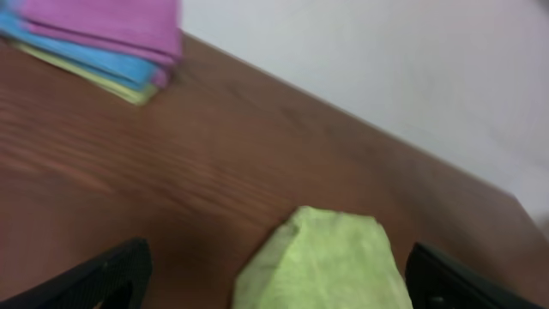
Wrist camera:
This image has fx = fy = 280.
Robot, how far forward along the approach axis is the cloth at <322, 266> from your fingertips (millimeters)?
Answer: 165
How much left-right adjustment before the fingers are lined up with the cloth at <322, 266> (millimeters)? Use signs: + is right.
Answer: 55
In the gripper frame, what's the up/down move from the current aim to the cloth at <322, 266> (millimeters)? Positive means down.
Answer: 188
